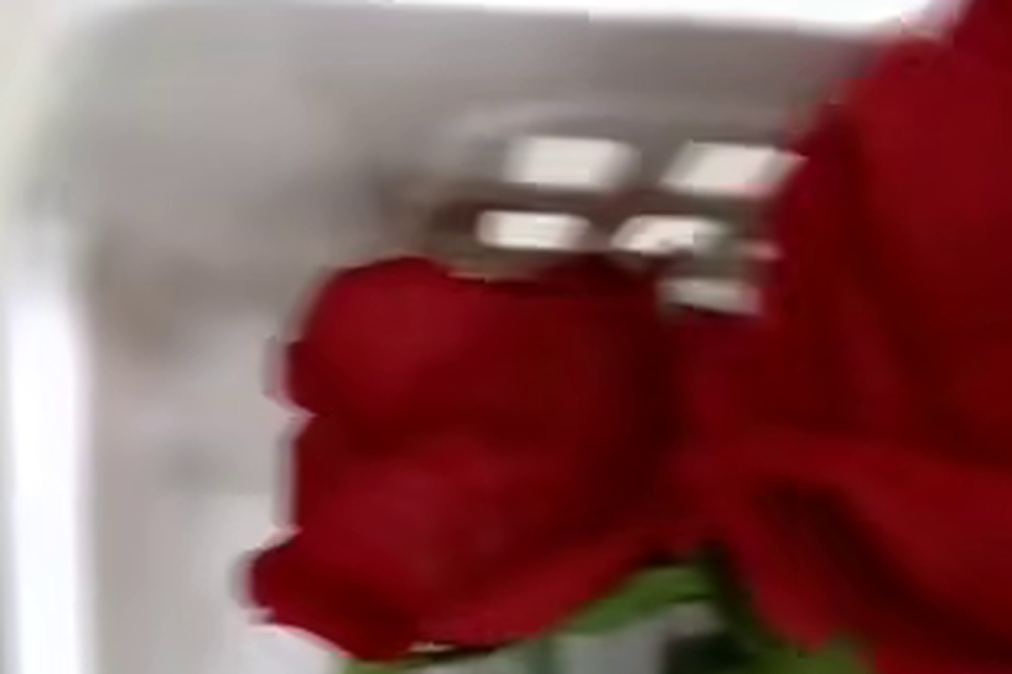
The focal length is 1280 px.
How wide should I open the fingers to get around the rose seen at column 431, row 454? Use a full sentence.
Edge to edge, the rose seen at column 431, row 454 spans 5.9 centimeters.
